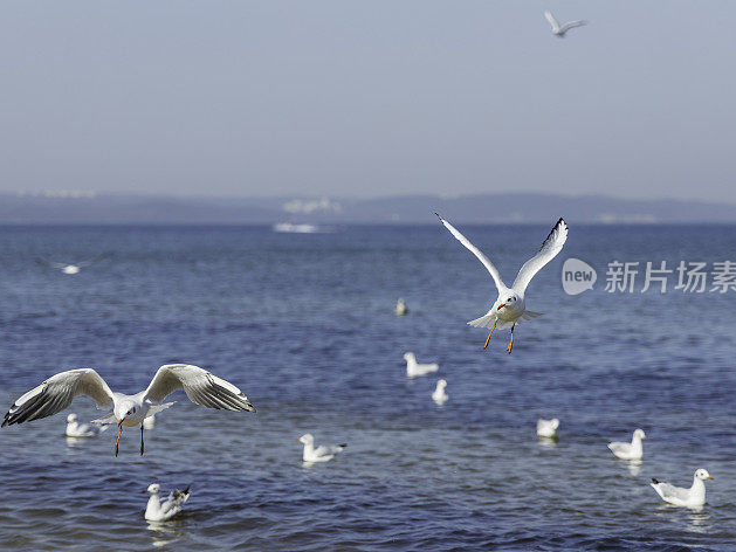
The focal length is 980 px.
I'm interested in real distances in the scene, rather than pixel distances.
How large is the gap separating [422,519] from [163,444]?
667 cm

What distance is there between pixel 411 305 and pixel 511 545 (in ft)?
140

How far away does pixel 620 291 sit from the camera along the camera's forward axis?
224 ft

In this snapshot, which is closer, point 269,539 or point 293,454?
point 269,539

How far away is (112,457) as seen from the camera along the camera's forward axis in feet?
63.4

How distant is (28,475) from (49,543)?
11.5 ft

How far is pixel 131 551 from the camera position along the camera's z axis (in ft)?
47.0

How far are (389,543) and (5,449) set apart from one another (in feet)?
29.2

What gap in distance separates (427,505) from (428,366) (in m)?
13.1

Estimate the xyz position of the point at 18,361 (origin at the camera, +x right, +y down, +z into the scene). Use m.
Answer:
(-11.34, 2.79, 31.63)

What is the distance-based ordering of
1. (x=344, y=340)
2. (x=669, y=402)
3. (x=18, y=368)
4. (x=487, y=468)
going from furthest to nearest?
1. (x=344, y=340)
2. (x=18, y=368)
3. (x=669, y=402)
4. (x=487, y=468)

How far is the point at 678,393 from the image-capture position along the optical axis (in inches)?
1053

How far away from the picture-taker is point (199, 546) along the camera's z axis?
14.6 meters

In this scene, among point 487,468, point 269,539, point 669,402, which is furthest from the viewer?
point 669,402

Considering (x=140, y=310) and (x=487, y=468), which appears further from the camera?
(x=140, y=310)

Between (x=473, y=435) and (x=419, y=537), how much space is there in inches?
260

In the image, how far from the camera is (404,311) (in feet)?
163

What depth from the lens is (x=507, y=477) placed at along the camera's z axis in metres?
18.2

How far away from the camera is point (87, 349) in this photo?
35663 mm

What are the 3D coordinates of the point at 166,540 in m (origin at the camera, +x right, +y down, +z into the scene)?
(-3.03, 3.99, 14.74)

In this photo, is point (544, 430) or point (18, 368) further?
point (18, 368)

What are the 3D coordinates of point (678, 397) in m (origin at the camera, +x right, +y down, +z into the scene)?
(8.25, 3.22, 26.22)

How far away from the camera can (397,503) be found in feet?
54.6
